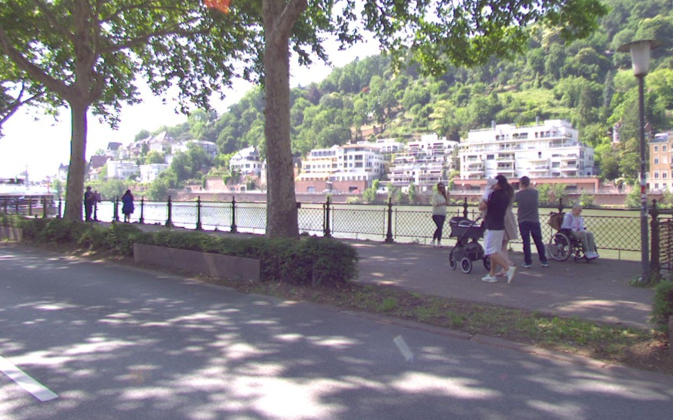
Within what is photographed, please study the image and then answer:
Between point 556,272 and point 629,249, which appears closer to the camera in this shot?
point 556,272

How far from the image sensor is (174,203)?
875 inches

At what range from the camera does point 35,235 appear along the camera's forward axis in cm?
1606

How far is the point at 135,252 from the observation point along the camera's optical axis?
11840mm

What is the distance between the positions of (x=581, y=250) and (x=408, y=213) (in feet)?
17.6

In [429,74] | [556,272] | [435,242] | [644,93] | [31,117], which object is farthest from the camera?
[31,117]

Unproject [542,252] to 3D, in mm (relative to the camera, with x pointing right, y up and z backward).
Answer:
(3989, -801, -10107)

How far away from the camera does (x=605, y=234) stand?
1119cm

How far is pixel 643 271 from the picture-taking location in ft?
30.3

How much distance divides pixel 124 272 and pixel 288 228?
3.38 m

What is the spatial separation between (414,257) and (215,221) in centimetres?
1036

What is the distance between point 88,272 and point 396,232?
8.07m

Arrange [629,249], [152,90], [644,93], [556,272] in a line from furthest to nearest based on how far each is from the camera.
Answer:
[152,90] > [629,249] > [556,272] > [644,93]

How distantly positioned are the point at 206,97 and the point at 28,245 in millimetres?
10967

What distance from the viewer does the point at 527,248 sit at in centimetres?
1002

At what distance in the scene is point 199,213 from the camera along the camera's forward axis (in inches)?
820

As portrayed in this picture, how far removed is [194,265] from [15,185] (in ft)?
273

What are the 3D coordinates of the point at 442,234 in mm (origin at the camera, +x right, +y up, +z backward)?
(2820, -630, -14014)

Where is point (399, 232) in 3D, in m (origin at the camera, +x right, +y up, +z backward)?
(1.81, -0.63, -15.10)

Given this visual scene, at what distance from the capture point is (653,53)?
790 centimetres

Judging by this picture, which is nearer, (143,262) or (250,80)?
(143,262)

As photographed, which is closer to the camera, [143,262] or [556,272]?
[556,272]

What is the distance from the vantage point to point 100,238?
1329 cm
